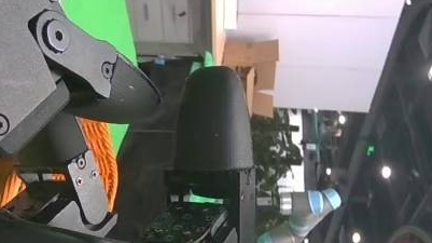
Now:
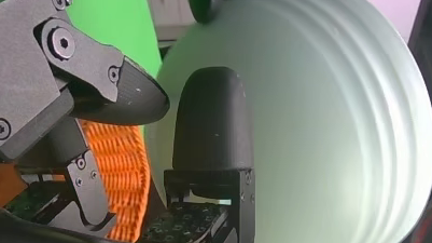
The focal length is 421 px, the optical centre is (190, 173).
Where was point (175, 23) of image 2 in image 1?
[157, 39]
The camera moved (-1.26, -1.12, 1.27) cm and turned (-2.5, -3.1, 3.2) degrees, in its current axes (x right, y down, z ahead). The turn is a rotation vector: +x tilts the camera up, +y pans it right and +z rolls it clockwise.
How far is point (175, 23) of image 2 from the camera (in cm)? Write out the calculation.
Match in image 1: (157, 39)
Lens distortion: small
Corrected for the turn = (157, 39) rotated by (2.5, 3.1, -3.2) degrees = (171, 20)
Shift in x = 171 - 175 = -4 px, too small to triangulate
Estimated depth: about 219.4 cm
